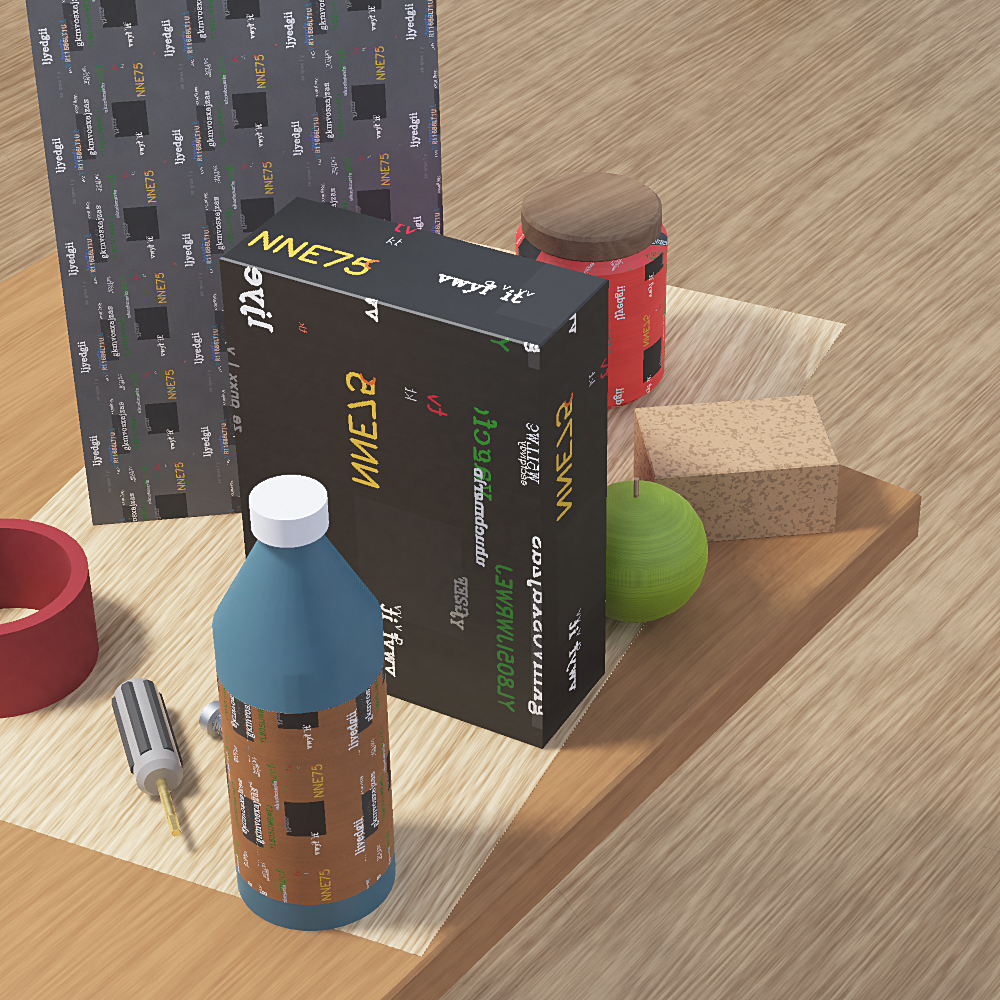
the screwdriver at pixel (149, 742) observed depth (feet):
3.9
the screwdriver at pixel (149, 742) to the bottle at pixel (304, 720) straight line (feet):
0.5
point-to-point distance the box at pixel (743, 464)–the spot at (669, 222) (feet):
5.6
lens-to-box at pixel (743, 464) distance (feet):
4.3
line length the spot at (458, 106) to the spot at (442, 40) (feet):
0.6
